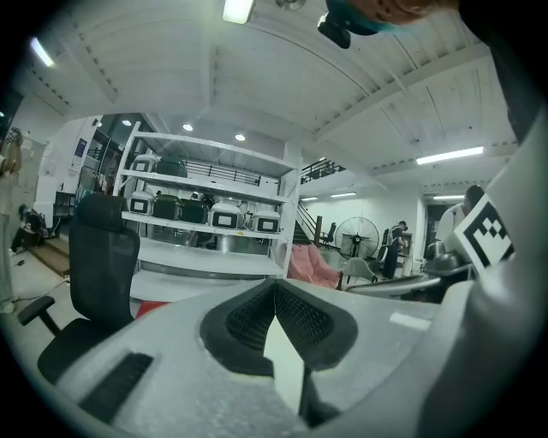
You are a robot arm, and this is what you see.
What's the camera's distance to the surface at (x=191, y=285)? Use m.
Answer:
Approx. 1.410 metres
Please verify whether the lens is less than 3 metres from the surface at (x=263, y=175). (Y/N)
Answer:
Y
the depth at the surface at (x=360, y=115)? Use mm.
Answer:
Approx. 1286 millimetres
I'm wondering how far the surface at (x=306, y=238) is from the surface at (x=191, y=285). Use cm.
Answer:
Approx. 422.5 centimetres
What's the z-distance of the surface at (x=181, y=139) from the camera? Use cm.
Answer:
Approx. 100.5 centimetres
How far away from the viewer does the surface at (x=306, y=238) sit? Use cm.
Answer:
Approx. 492.7 centimetres
